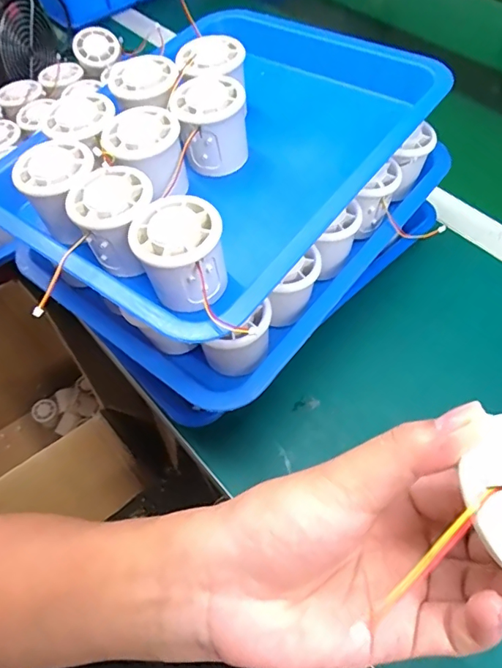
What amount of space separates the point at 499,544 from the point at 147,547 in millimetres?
144

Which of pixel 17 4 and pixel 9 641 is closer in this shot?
pixel 9 641

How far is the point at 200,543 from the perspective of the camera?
0.202 meters

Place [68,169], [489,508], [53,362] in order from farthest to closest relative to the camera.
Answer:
[53,362] → [68,169] → [489,508]

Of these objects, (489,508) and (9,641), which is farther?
(9,641)

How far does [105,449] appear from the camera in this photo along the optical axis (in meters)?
0.788

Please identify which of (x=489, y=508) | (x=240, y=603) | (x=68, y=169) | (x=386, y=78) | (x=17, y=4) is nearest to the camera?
(x=489, y=508)

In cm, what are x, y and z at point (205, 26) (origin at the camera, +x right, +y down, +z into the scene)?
(-4.5, -30.7, 48.8)

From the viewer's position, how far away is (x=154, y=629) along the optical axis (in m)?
0.205

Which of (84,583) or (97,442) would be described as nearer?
(84,583)

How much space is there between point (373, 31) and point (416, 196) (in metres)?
0.870

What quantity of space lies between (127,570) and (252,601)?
0.065 meters

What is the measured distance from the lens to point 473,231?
49.7 centimetres

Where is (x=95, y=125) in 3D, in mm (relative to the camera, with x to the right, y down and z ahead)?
(-117, -157, 367)

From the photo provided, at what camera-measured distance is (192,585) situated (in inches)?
7.84

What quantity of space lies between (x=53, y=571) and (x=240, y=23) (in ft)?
1.639

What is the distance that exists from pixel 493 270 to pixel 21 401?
1.099 m

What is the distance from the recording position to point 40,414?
116.6 cm

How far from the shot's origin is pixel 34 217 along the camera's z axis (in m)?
0.418

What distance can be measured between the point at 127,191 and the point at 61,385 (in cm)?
99.1

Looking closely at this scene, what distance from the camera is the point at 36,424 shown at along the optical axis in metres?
1.176

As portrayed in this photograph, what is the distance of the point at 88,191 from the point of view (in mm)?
328

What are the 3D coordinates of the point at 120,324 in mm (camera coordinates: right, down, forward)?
(-110, -8, 413)
